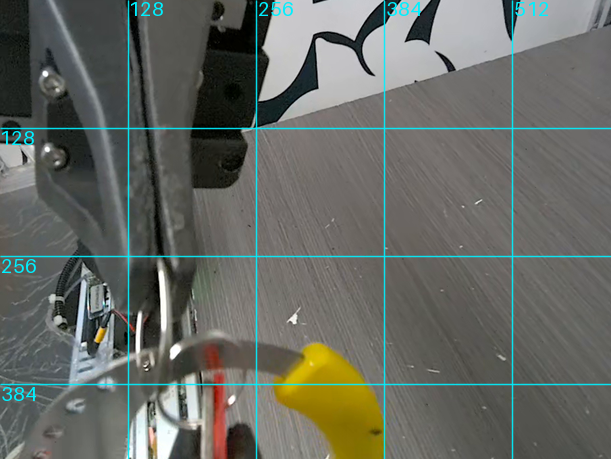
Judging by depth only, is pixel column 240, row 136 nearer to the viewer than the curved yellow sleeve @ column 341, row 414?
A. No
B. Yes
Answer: A
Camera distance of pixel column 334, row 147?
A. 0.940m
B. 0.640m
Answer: B
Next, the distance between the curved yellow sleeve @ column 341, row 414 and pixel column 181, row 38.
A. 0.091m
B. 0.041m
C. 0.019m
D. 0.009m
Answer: A
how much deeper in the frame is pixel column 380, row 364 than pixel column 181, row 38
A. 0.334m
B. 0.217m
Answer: A
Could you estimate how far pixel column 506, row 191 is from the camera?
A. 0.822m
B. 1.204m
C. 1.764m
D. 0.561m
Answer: D
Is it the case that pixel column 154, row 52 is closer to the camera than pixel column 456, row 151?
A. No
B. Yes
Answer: B
